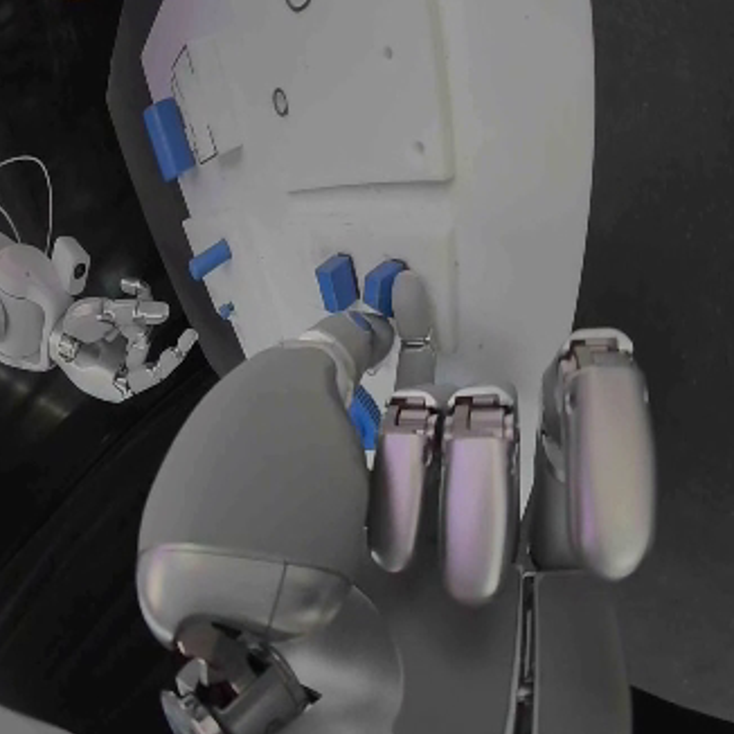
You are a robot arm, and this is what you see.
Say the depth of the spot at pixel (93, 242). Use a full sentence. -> The distance between the camera and the spot at pixel (93, 242) comes out to 0.780 m.
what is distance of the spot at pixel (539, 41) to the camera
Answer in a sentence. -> The estimated depth of the spot at pixel (539, 41) from the camera is 0.063 m.
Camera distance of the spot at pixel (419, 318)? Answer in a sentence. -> The spot at pixel (419, 318) has a depth from the camera of 0.129 m.
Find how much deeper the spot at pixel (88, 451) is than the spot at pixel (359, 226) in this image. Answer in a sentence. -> The depth of the spot at pixel (88, 451) exceeds that of the spot at pixel (359, 226) by 0.919 m.
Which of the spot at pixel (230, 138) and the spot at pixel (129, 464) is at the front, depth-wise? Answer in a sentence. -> Weighing the spot at pixel (230, 138) against the spot at pixel (129, 464) for camera distance, the nearer is the spot at pixel (230, 138).
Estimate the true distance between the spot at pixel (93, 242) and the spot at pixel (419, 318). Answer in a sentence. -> The real-world distance between the spot at pixel (93, 242) and the spot at pixel (419, 318) is approximately 1.216 m.
